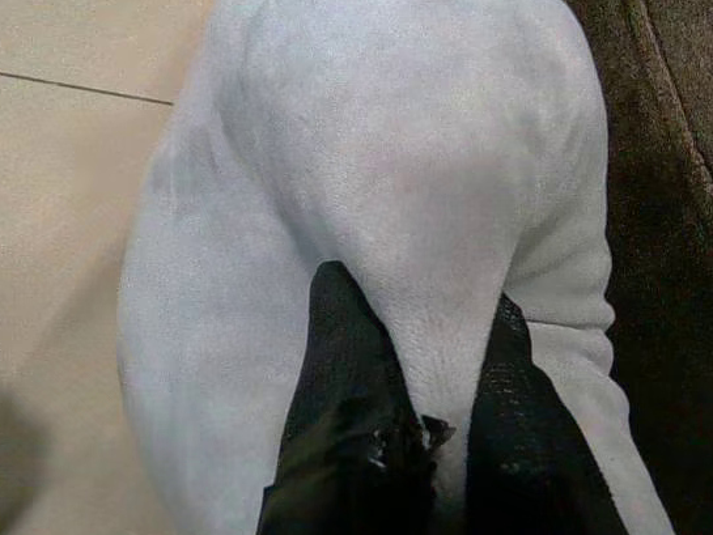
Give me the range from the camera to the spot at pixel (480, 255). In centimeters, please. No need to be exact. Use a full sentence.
From where the picture was taken, the spot at pixel (480, 255) is about 7 cm away.
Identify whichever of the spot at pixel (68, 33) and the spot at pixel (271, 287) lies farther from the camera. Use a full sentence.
Given the spot at pixel (68, 33) and the spot at pixel (271, 287), the farther one from the lens is the spot at pixel (68, 33).
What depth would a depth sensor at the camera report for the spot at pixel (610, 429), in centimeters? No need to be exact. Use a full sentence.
The distance between the lens and the spot at pixel (610, 429) is 11 cm.
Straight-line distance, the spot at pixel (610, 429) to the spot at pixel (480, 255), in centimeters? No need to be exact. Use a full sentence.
Measured point to point, the spot at pixel (610, 429) and the spot at pixel (480, 255) are 7 cm apart.
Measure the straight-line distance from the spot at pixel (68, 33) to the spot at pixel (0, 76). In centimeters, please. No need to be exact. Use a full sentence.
Measured point to point, the spot at pixel (68, 33) and the spot at pixel (0, 76) are 8 cm apart.
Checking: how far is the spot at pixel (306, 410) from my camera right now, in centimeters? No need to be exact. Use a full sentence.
The distance from the camera to the spot at pixel (306, 410) is 6 cm.
